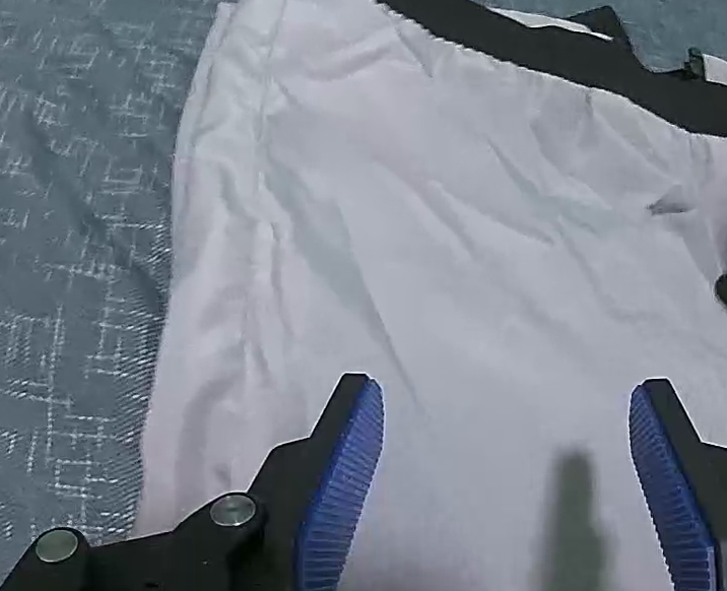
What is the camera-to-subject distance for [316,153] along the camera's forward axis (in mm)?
193

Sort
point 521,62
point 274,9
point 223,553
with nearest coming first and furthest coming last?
point 223,553, point 274,9, point 521,62

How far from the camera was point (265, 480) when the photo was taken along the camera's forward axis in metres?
0.092

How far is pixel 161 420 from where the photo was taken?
5.51 inches

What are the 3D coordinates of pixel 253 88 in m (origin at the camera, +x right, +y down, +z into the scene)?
(-0.039, -0.067, 0.197)

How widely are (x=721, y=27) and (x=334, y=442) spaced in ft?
1.959

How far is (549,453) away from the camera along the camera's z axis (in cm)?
16.3

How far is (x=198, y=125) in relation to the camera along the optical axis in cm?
18.5

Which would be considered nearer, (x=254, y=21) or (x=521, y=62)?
(x=254, y=21)

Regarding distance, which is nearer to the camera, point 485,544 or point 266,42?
point 485,544

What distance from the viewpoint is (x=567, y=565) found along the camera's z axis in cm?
14.6

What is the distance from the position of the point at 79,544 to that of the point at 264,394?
72 millimetres

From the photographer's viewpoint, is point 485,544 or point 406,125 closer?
point 485,544

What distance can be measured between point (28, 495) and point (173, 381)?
0.056m

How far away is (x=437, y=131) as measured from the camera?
0.713 feet

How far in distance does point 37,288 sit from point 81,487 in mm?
61

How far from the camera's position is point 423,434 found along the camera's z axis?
6.17 inches

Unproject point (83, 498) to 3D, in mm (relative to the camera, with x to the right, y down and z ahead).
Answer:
(-76, 55, 148)

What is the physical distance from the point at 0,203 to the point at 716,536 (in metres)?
0.210

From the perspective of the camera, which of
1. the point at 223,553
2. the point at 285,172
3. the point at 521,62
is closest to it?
the point at 223,553

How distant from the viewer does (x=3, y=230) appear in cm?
17.6

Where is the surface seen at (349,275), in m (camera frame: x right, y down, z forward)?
(-0.004, -0.005, 0.172)
